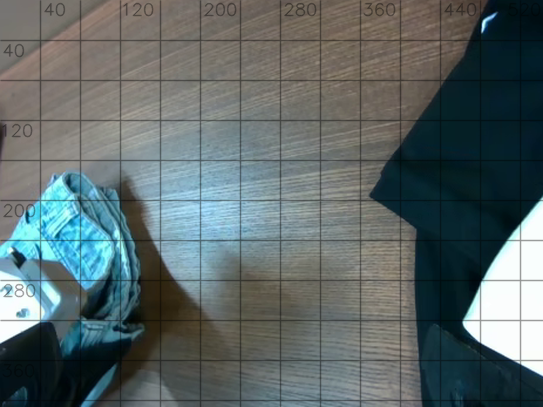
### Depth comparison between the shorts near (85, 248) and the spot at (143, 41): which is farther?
The spot at (143, 41).

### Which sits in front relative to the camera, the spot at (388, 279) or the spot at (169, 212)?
The spot at (388, 279).

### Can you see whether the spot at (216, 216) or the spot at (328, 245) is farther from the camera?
The spot at (216, 216).

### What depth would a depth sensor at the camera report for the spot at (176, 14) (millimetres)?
350 millimeters.

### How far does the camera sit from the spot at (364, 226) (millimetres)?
248 millimeters.

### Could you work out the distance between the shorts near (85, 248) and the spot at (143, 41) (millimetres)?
210 millimeters.

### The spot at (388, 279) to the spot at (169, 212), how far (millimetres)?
194 millimeters.

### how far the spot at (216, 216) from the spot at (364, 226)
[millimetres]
121 millimeters.

